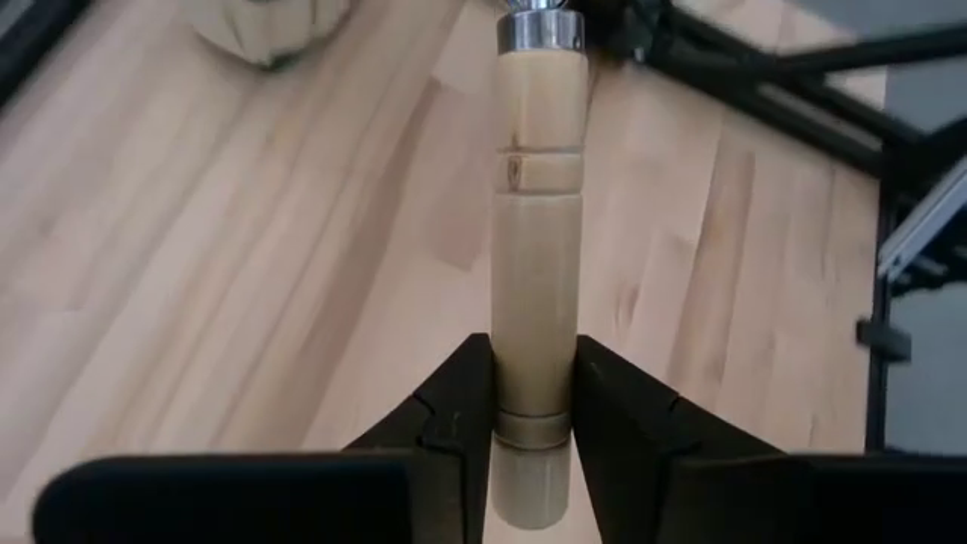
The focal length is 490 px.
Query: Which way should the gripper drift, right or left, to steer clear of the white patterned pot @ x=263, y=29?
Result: right
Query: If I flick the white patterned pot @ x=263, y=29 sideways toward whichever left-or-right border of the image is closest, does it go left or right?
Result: left
